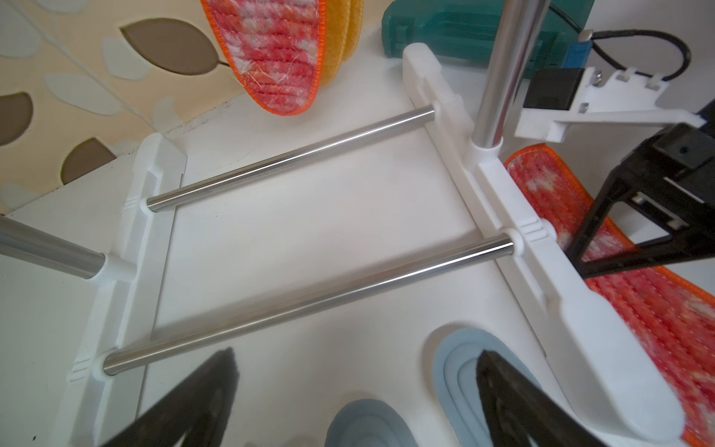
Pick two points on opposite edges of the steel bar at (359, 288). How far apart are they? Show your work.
Actual size ≈ 34.4 cm
Edges: (103, 366), (512, 242)
Apparent size = √((512 - 103)² + (366 - 242)²) = 427 px
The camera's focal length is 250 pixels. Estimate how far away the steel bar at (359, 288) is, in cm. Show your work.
Distance = focal length × actual size / apparent size = 250 × 34.4 / 427 = 20.1 cm
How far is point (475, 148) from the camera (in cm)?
21.3
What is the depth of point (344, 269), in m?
0.24
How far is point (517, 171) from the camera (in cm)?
23.1
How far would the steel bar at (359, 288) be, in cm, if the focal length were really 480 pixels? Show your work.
Distance = focal length × actual size / apparent size = 480 × 34.4 / 427 = 38.7 cm
